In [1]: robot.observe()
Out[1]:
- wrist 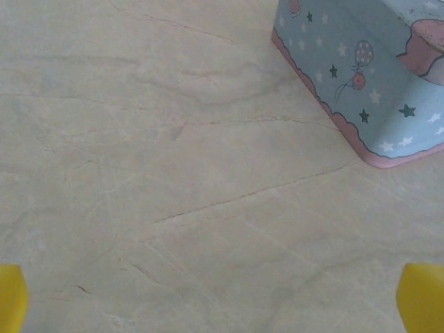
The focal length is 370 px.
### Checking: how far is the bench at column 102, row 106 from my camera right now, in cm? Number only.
20.4

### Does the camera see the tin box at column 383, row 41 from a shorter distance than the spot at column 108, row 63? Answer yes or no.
Yes

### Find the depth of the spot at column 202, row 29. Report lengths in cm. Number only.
25.0

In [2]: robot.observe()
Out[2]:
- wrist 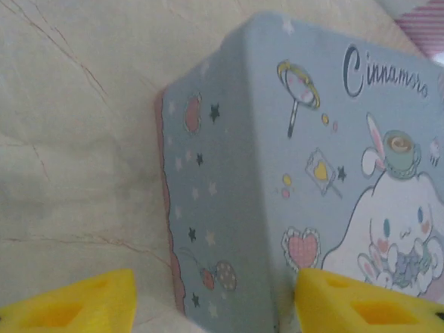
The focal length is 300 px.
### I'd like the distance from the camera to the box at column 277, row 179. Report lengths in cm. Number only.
9.2

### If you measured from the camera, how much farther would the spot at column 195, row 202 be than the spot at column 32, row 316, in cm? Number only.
6.0

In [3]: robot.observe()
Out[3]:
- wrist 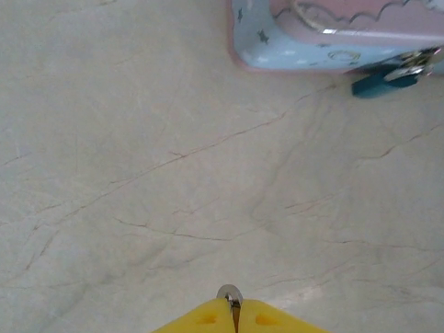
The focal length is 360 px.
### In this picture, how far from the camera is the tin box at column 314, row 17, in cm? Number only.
12.1

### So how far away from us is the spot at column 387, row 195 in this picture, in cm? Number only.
21.9

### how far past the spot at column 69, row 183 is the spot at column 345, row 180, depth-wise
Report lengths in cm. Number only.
3.9

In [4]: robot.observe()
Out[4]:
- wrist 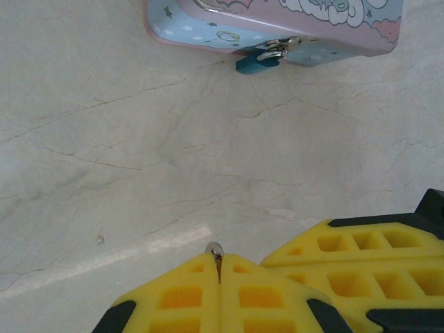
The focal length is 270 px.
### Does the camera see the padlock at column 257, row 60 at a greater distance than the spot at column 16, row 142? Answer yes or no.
Yes

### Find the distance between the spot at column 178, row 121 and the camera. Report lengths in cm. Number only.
20.4

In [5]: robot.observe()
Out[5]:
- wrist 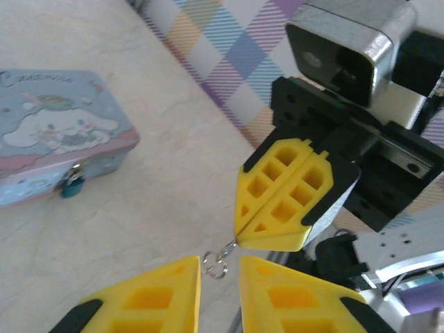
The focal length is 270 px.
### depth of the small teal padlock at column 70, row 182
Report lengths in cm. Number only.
31.8

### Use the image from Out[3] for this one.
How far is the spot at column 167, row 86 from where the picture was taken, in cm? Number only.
18.3

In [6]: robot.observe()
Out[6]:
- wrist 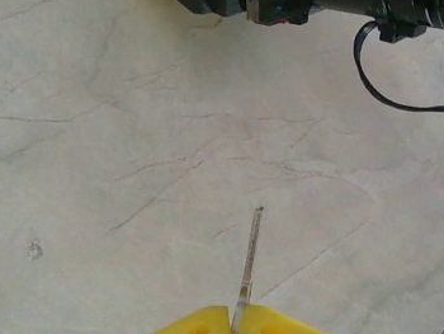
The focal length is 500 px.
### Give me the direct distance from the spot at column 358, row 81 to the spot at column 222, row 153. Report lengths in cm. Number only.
14.0

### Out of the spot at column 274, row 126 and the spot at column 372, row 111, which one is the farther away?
spot at column 372, row 111

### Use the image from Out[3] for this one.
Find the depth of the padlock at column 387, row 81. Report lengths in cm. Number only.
18.5

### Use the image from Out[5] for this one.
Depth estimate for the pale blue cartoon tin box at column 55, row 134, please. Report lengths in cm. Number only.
29.2

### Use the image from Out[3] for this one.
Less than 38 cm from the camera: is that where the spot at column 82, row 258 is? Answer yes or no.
Yes

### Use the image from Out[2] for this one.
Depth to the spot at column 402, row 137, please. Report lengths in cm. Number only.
14.3

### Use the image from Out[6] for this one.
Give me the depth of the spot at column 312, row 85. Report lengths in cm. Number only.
31.4

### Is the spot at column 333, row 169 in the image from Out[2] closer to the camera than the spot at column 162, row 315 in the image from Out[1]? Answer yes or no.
Yes

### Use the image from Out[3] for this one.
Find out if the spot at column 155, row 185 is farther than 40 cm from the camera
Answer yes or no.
No

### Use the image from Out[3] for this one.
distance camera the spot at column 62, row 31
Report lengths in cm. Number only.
17.0

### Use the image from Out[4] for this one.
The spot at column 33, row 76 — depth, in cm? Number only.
15.7

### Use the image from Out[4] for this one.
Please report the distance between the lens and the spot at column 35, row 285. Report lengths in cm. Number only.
17.2

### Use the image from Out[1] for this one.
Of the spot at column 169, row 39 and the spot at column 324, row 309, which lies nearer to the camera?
spot at column 324, row 309

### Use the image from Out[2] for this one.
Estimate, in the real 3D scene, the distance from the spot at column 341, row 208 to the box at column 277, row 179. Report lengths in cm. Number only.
3.4

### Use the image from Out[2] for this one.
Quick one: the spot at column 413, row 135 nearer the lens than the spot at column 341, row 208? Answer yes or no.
No

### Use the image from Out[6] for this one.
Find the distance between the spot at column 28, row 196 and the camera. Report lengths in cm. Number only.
19.4

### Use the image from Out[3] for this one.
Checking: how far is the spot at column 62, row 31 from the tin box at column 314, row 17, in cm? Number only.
11.6

